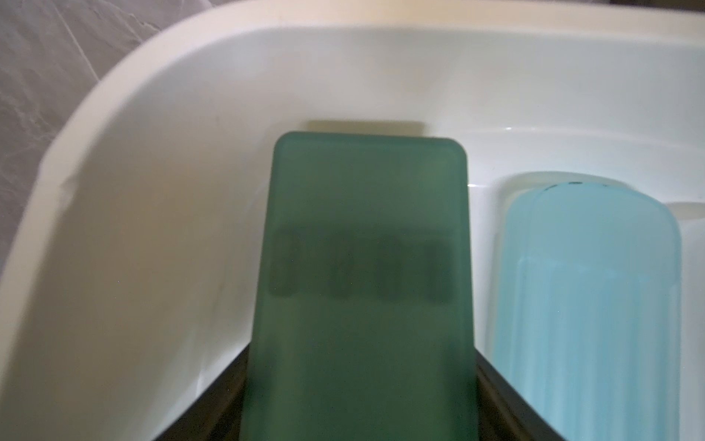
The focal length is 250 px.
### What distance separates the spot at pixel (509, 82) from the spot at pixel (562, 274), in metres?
0.091 m

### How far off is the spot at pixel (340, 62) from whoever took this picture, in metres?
0.069 m

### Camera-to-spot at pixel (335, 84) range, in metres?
0.076 m

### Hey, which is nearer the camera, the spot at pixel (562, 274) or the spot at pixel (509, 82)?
the spot at pixel (509, 82)

